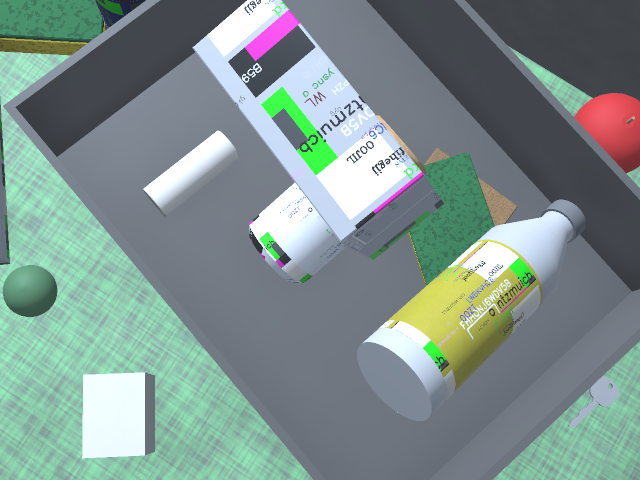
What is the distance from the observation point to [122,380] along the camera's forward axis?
0.611 meters

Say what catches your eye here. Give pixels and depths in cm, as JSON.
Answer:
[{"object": "ball", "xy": [30, 291], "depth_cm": 63.6}, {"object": "key", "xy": [598, 397], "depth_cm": 68.3}]

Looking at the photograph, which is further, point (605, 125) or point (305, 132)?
point (605, 125)

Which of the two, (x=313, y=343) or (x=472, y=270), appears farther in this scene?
(x=313, y=343)

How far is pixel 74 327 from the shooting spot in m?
0.671

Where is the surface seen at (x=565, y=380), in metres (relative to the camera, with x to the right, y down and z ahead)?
(0.174, 0.100, 0.607)

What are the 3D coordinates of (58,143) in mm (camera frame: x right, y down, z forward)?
(-207, -76, 675)

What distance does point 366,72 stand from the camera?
72.5 cm

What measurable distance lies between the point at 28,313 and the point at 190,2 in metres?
0.263

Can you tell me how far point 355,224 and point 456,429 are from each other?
251 millimetres

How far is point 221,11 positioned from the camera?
68.9cm

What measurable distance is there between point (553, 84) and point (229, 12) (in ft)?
0.928

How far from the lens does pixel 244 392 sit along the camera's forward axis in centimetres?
55.2

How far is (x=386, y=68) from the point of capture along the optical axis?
2.383 feet

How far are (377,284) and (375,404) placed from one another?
95mm

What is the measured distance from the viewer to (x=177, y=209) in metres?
0.692

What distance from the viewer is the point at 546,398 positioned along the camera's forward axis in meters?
0.603
